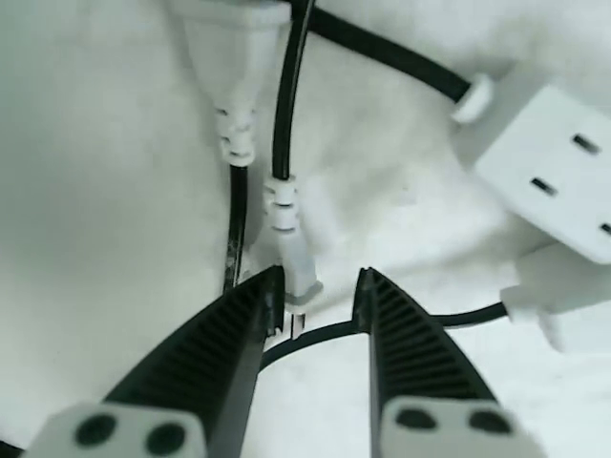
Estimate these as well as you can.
closer one? the white outlet socket near [558, 176] / the small white two-prong plug near [297, 272] -> The white outlet socket.
Can you tell how far pixel [200, 214] is from the camera? A rough figure will do. -> 14 cm.
Which one's nearer, pixel [94, 412] or pixel [36, 126]? -> Pixel [94, 412].
Determine whether pixel [477, 281] is located at a distance greater than 10 cm from the camera. Write 1 for yes and 0 for no. -> 1
